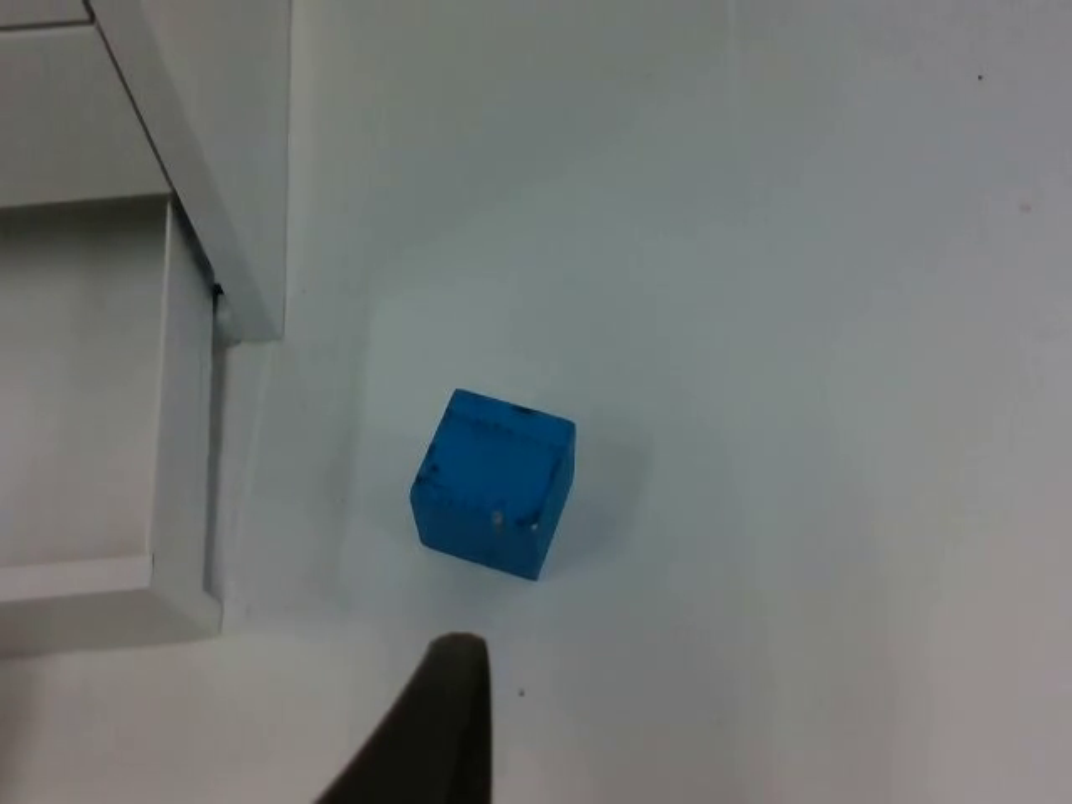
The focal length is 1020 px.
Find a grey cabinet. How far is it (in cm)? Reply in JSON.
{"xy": [201, 151], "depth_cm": 36.7}
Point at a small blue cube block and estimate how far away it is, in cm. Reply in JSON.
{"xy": [493, 481], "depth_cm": 37.6}
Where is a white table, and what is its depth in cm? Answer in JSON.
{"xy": [803, 335], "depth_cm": 47.0}
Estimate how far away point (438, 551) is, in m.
0.416
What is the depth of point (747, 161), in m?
0.527
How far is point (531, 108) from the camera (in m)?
0.551
